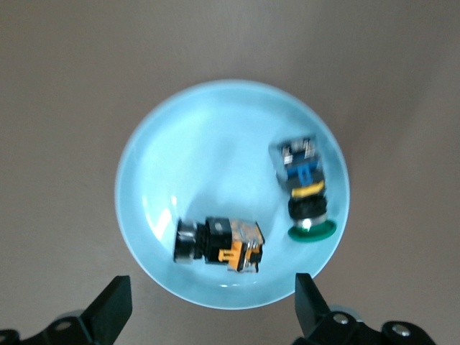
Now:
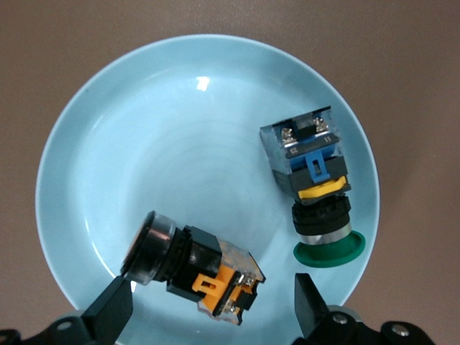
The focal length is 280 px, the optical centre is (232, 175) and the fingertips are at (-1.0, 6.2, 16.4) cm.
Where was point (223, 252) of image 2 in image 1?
[233, 231]
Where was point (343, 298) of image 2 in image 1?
[319, 266]
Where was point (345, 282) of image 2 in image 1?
[322, 255]
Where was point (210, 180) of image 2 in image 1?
[231, 178]
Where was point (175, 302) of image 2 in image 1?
[213, 266]
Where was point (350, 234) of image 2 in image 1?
[326, 221]
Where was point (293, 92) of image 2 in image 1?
[292, 121]
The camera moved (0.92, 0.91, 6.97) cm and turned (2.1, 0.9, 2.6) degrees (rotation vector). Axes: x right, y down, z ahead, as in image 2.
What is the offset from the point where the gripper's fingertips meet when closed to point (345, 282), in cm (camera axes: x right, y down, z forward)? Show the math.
Match in image 1: (322, 255)
Lens distortion: small
Without the rotation = (322, 255) rotated by (-2.1, -0.9, -2.6) degrees = (322, 262)
Shift in x = 322 - 345 = -23 px
Pixels from centre = 322 - 232 = 90 px
Depth = (focal length * move right - pixels from centre * move ahead) / shift = (280 * 0.92 - 90 * 6.97) / (-23) = (257.6 - 627.3) / (-23) = -369.7 / (-23) = 16.1 cm
Right of the camera = (x - centre x) * depth / focal length = (345 - 232) * 16.1 / 280 = 6.5 cm
Down from the camera = (y - centre y) * depth / focal length = (282 - 175) * 16.1 / 280 = 6.2 cm
From the fingertips = (right, down, depth) - fingertips = (6.5, 6.2, 16.1) - (-1.0, 6.2, 16.4) = (7.5, 0.0, -0.3) cm
Between the fingers? no
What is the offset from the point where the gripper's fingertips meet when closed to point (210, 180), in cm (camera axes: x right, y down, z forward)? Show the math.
Match in image 1: (231, 178)
Lens distortion: small
Without the rotation = (231, 178) rotated by (-2.1, -0.9, -2.6) degrees = (227, 188)
Shift in x = 227 - 210 = 17 px
Pixels from centre = 227 - 232 = -5 px
Depth = (focal length * move right - pixels from centre * move ahead) / shift = (280 * 0.92 - (-5) * 6.97) / 17 = (257.6 - (-34.85)) / 17 = 292.45 / 17 = 17.2 cm
Right of the camera = (x - centre x) * depth / focal length = (210 - 232) * 17.2 / 280 = -1.4 cm
Down from the camera = (y - centre y) * depth / focal length = (180 - 175) * 17.2 / 280 = 0.3 cm
From the fingertips = (right, down, depth) - fingertips = (-1.4, 0.3, 17.2) - (-1.0, 6.2, 16.4) = (-0.4, -5.9, 0.8) cm
Between the fingers? no
